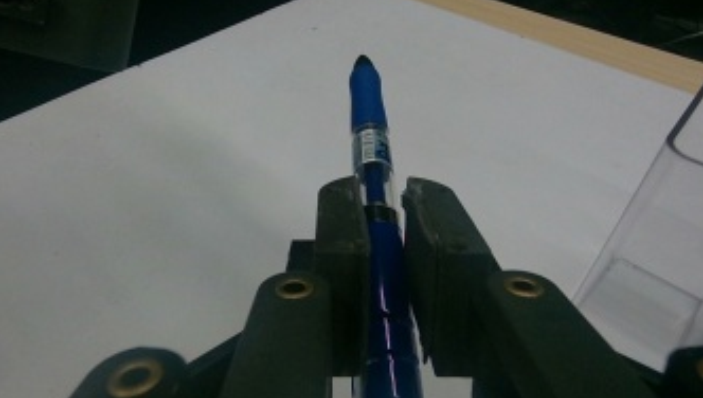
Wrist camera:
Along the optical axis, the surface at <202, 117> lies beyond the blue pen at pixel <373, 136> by 0.188 meters.
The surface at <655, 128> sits 0.298 meters from the camera.
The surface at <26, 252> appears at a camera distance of 0.230 meters.
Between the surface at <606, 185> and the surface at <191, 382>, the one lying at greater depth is the surface at <606, 185>.
